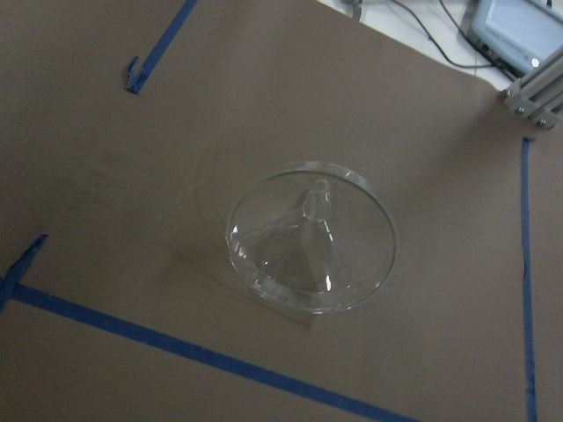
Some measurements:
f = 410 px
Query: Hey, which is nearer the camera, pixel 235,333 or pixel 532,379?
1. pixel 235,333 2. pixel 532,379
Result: 1.
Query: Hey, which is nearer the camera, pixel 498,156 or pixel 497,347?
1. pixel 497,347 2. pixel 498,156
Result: 1.
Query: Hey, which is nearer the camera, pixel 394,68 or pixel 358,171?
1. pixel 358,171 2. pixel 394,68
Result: 1.
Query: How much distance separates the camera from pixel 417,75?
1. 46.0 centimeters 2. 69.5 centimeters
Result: 1.
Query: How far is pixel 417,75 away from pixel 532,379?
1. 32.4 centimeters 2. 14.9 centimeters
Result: 1.
